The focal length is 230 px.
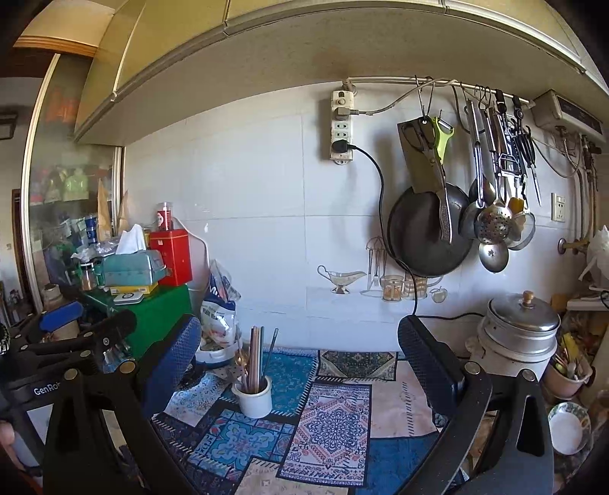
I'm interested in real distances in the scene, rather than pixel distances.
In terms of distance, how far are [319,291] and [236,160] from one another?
464 mm

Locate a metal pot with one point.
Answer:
[518, 328]

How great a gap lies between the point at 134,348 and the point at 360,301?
2.215 ft

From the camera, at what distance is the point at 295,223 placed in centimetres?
64.8

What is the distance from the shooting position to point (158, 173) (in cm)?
77.6

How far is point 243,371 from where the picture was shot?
0.520 meters

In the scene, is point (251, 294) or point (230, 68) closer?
point (230, 68)

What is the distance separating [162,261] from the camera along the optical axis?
2.330ft

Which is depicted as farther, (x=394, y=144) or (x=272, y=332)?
(x=272, y=332)

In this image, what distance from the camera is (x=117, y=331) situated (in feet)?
0.389

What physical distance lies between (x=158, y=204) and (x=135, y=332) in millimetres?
446

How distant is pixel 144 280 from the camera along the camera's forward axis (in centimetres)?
61.0

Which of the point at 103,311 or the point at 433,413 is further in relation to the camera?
the point at 103,311

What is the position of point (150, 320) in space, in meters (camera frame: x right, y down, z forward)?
(-0.438, 0.204, 0.582)

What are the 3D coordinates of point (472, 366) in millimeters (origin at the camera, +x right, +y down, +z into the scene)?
(68, 45, 64)

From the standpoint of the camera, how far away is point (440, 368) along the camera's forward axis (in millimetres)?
69

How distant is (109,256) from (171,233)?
0.792ft

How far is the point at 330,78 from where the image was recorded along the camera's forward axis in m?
0.506
